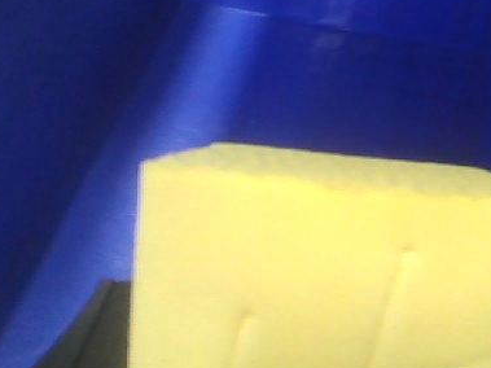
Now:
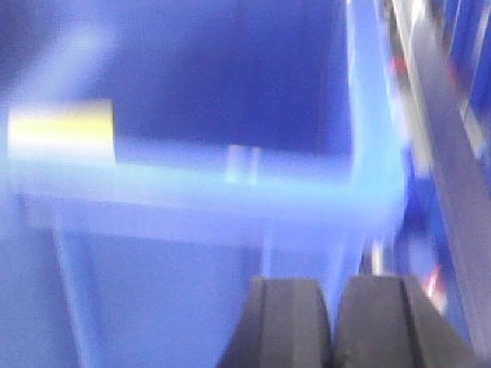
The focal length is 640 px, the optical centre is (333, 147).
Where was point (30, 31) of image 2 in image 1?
[184, 21]
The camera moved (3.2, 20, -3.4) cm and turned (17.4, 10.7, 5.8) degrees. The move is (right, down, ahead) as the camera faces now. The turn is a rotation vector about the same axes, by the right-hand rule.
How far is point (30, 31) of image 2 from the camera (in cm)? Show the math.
Match in image 1: (184, 21)
Lens distortion: small
With the camera's turn undone = (184, 21) rotated by (-17.4, -10.7, -5.8) degrees = (49, 239)
Disparity in y = 239 - 31 = 208 px
Pixels from centre = 239 - 147 = 92 px
Depth = (focal length · move down - pixels from centre · move ahead) / disparity = (640 · 20 - 92 · (-3.4)) / 208 = (12800 - (-312.8)) / 208 = 13112.8 / 208 = 63.0 cm
